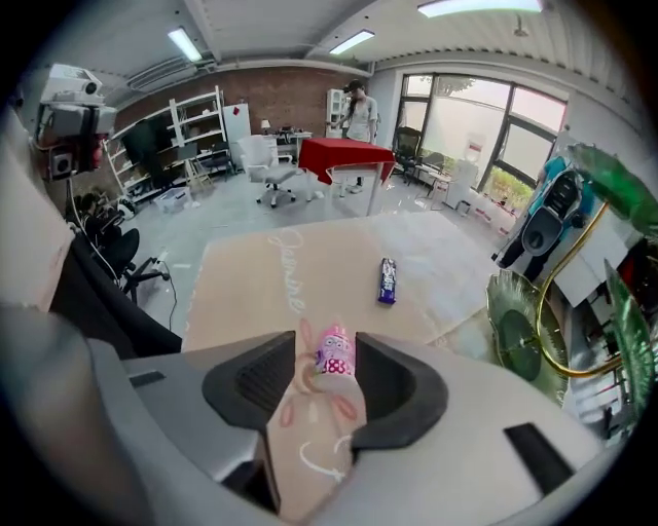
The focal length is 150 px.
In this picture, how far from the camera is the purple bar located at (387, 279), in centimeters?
20.8 cm
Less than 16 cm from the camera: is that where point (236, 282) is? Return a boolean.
false
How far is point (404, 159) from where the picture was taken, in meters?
2.782 m
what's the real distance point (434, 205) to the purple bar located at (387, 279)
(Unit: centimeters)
280.7 cm
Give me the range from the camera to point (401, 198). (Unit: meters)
2.308 m
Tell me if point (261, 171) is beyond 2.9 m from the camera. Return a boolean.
false
